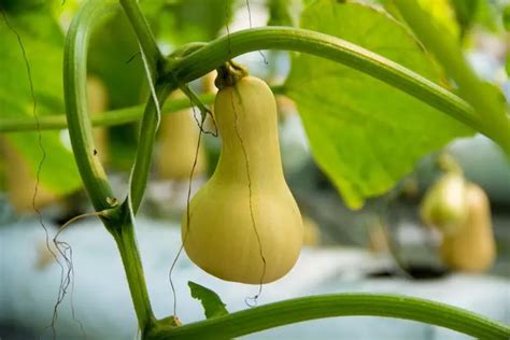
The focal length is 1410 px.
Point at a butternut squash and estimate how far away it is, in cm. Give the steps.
Pixel: (244, 194)
Opposite edges: (242, 282), (249, 78)
Span in the image = sqrt((249 - 242)^2 + (282 - 78)^2) = 204 px
Actual span ≈ 18.8 cm
Depth = focal length * actual span / span in the image = 1410 * 18.8 / 204 = 129.9 cm
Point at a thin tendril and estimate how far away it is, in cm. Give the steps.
Pixel: (187, 217)
Opposite edges: (174, 316), (194, 108)
Span in the image = sqrt((194 - 174)^2 + (316 - 108)^2) = 209 px
Actual span ≈ 19.1 cm
Depth = focal length * actual span / span in the image = 1410 * 19.1 / 209 = 128.9 cm
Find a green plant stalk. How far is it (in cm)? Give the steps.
Pixel: (146, 146)
Opposite edges: (133, 213), (160, 85)
Span in the image = sqrt((160 - 133)^2 + (213 - 85)^2) = 131 px
Actual span ≈ 11.5 cm
Depth = focal length * actual span / span in the image = 1410 * 11.5 / 131 = 123.8 cm
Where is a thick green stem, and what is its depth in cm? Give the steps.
Pixel: (331, 53)
Opposite edges: (170, 62), (509, 146)
Span in the image = sqrt((509 - 170)^2 + (146 - 62)^2) = 349 px
Actual span ≈ 30.1 cm
Depth = focal length * actual span / span in the image = 1410 * 30.1 / 349 = 121.6 cm
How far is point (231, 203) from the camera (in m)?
1.282
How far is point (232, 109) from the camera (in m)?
1.335
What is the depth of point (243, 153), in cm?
134.0
